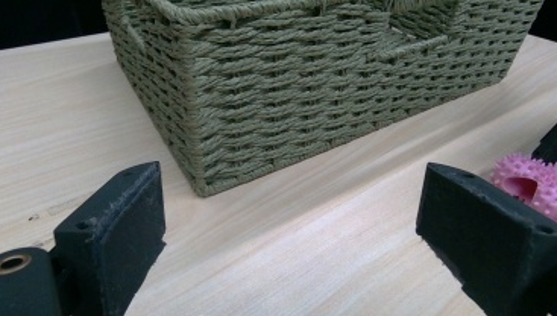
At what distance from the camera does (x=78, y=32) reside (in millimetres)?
985

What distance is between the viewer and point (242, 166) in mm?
232

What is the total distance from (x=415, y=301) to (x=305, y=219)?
78 millimetres

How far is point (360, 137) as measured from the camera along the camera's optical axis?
0.294 metres

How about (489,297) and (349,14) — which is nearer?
(489,297)

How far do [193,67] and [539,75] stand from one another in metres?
0.431

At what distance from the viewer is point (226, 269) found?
0.625 ft

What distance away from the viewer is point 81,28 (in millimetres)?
984

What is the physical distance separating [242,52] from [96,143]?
0.164 meters

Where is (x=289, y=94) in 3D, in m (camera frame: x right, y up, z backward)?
(0.007, 0.042, -0.220)

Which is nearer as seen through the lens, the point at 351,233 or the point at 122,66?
the point at 351,233

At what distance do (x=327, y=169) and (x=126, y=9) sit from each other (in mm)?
227

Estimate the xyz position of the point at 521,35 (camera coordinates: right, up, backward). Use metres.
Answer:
(0.253, 0.128, -0.354)

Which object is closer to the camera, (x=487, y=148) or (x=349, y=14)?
(x=349, y=14)

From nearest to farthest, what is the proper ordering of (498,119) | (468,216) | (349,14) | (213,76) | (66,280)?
(66,280), (468,216), (213,76), (349,14), (498,119)

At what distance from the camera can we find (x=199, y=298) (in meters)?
0.176

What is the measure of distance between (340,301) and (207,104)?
134 mm

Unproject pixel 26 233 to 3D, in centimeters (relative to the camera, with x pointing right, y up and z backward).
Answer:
(-16.0, -4.8, -19.9)

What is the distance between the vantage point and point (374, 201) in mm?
239

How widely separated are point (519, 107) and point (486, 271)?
0.347 metres

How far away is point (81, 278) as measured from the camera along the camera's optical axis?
6.4 centimetres

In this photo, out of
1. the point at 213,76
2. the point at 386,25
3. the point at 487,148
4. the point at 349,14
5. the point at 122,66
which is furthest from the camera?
the point at 122,66

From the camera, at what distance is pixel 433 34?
0.422 metres
